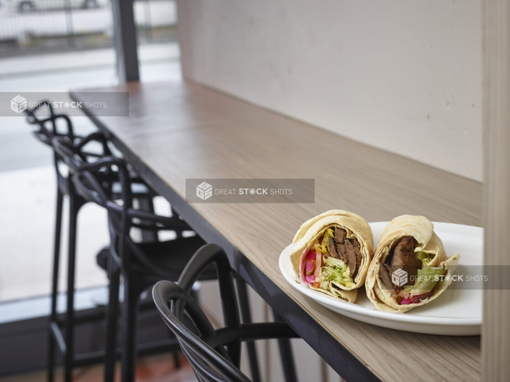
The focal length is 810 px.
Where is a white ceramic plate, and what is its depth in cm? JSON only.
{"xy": [425, 316], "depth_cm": 92.4}
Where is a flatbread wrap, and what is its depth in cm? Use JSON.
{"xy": [409, 265], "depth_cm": 95.1}
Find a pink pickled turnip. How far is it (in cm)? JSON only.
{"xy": [416, 298], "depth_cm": 94.3}
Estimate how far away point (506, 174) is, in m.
0.68
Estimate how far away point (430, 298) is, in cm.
94.1
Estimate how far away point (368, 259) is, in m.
0.98
